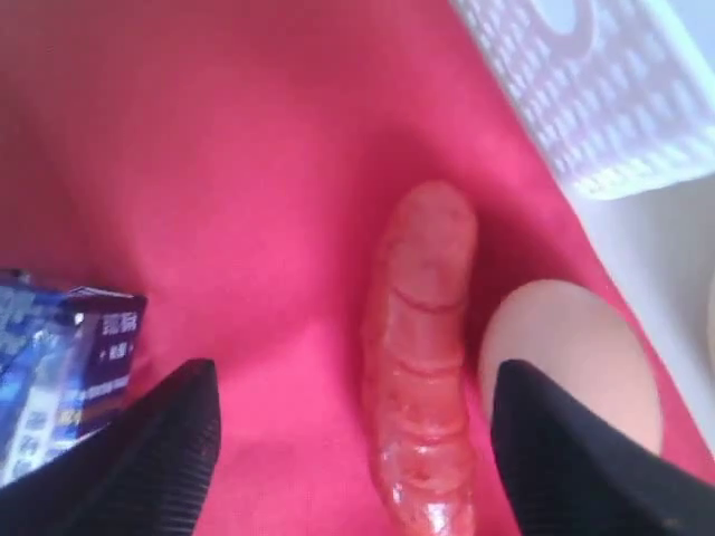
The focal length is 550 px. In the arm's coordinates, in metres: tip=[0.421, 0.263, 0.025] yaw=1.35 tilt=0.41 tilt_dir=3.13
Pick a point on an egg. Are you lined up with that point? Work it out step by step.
Egg: pixel (570, 357)
Where the gripper would land: (367, 379)
Error right in the image ≈ 0.048 m
Error up in the image ≈ 0.010 m
Image right, in the arm's axes = (cos(yaw), sin(yaw)) = (cos(1.35), sin(1.35)) = (0.219, 0.976)
Image up, in the arm's axes = (-sin(yaw), cos(yaw)) = (-0.976, 0.219)
Move = error right × image right + error up × image up = 0.048 × (0.219, 0.976) + 0.010 × (-0.976, 0.219) = (0.001, 0.049) m
Goal = tip + move = (0.421, 0.263) + (0.001, 0.049) = (0.422, 0.312) m
Length of the move = √(0.001² + 0.049²) = 0.049 m
Lined up (within 0.02 m)? 0.049 ≥ 0.02, so no
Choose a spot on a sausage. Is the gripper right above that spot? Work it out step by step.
Sausage: pixel (423, 357)
Where the gripper would land: (367, 379)
Error right in the image ≈ 0.015 m
Error up in the image ≈ 0.006 m
Image right, in the arm's axes = (cos(yaw), sin(yaw)) = (cos(1.35), sin(1.35)) = (0.219, 0.976)
Image up, in the arm's axes = (-sin(yaw), cos(yaw)) = (-0.976, 0.219)
Move = error right × image right + error up × image up = 0.015 × (0.219, 0.976) + 0.006 × (-0.976, 0.219) = (-0.003, 0.016) m
Goal = tip + move = (0.421, 0.263) + (-0.003, 0.016) = (0.418, 0.279) m
Length of the move = √((-0.003)² + 0.016²) = 0.016 m
Lined up (within 0.02 m)? 0.016 < 0.02, so yes
